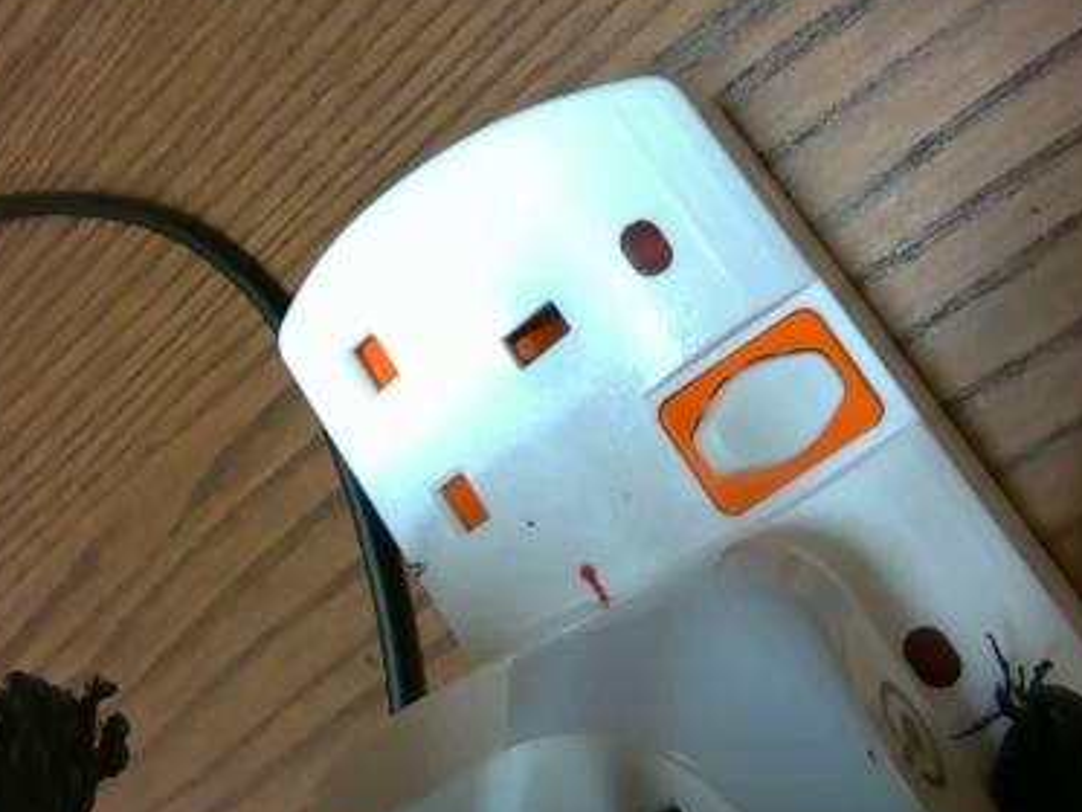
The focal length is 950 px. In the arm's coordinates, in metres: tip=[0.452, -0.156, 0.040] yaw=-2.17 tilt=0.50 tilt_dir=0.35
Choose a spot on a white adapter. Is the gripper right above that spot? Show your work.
White adapter: pixel (622, 798)
Spot straight below the gripper: (551, 733)
Gap right in the image ≈ 0.011 m
Gap up in the image ≈ 0.002 m
Image right, in the arm's axes = (cos(yaw), sin(yaw)) = (cos(-2.17), sin(-2.17)) = (-0.564, -0.826)
Image up, in the arm's axes = (-sin(yaw), cos(yaw)) = (0.826, -0.564)
Move = gap right · image right + gap up · image up = 0.011 · (-0.564, -0.826) + 0.002 · (0.826, -0.564) = (-0.005, -0.010) m
Target = tip + move = (0.452, -0.156) + (-0.005, -0.010) = (0.447, -0.166) m
Distance to move = √((-0.005)² + (-0.010)²) = 0.011 m
Lined up (within 0.02 m)? 0.011 < 0.02, so yes
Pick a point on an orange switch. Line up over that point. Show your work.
Orange switch: pixel (767, 413)
Spot straight below the gripper: (551, 733)
Gap right in the image ≈ 0.016 m
Gap up in the image ≈ 0.030 m
Image right, in the arm's axes = (cos(yaw), sin(yaw)) = (cos(-2.17), sin(-2.17)) = (-0.564, -0.826)
Image up, in the arm's axes = (-sin(yaw), cos(yaw)) = (0.826, -0.564)
Move = gap right · image right + gap up · image up = 0.016 · (-0.564, -0.826) + 0.030 · (0.826, -0.564) = (0.016, -0.030) m
Target = tip + move = (0.452, -0.156) + (0.016, -0.030) = (0.468, -0.186) m
Distance to move = √(0.016² + (-0.030)²) = 0.034 m
Lined up before the move (within 0.02 m)? 0.034 ≥ 0.02, so no
